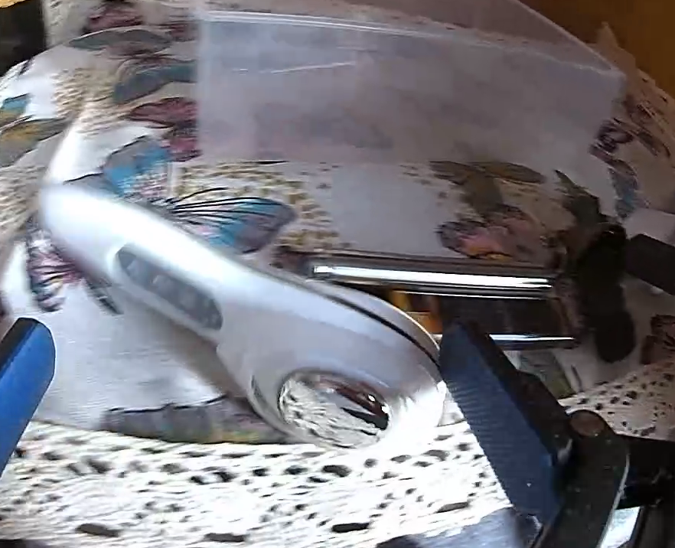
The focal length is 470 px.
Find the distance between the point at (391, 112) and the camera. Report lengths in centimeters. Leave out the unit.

21.3

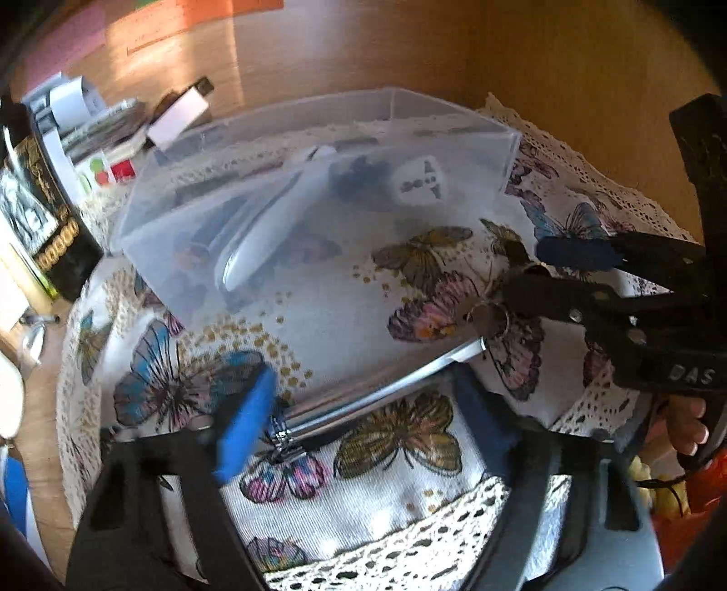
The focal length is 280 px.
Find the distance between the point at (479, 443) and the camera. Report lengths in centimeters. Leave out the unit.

7.9

